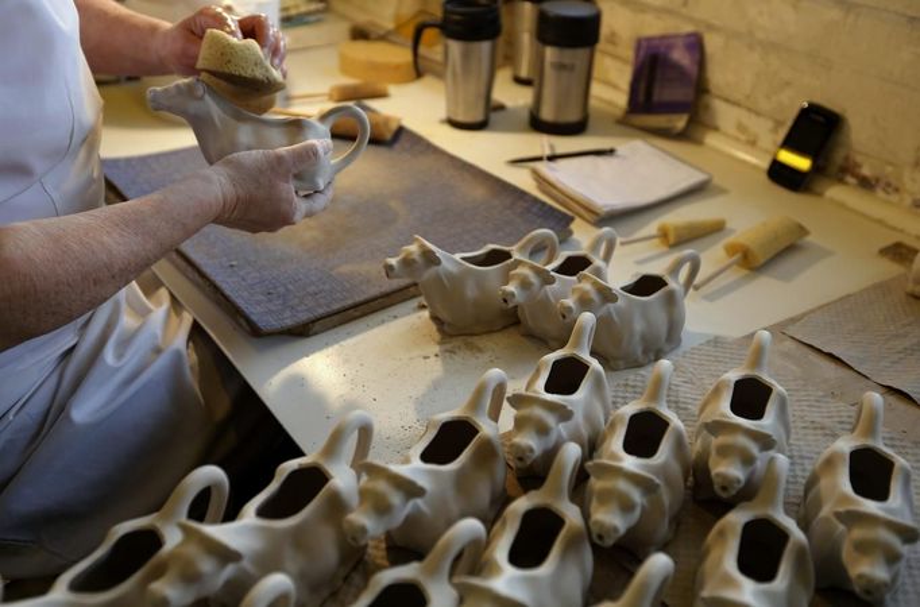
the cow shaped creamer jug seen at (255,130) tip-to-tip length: 0.18 meters
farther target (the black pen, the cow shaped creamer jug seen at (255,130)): the black pen
